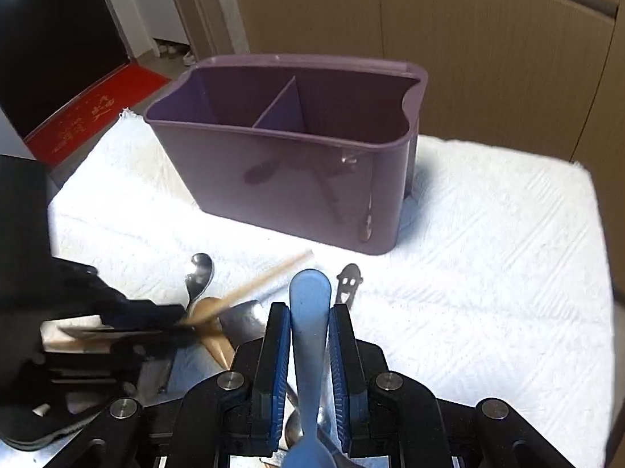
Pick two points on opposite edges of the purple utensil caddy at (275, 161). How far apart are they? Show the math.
Physical span ≈ 13.5 cm
Edge pixels: (266, 227), (292, 55)
Span in the image = √((292 - 266)² + (227 - 55)²) = 174 px
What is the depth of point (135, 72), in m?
1.876
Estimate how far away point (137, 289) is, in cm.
26.7
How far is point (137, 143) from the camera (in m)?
0.403
